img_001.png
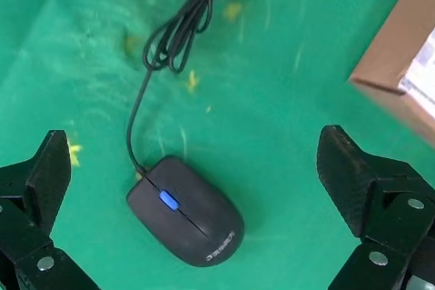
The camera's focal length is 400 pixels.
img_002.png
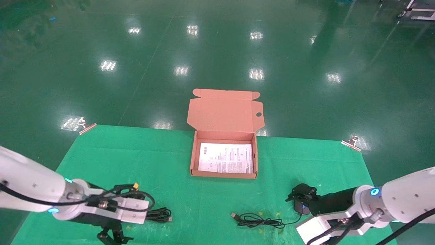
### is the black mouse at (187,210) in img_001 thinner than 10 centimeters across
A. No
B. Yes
B

